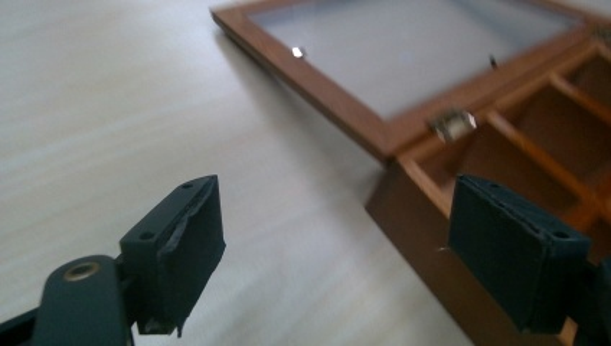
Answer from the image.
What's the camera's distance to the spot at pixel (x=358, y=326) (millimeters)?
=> 149
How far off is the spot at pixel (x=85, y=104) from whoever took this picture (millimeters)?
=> 198
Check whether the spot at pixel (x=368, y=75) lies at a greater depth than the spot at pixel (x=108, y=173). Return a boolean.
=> true
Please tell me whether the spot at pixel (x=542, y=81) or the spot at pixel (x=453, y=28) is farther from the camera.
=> spot at pixel (x=453, y=28)
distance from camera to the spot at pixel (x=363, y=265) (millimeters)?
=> 165
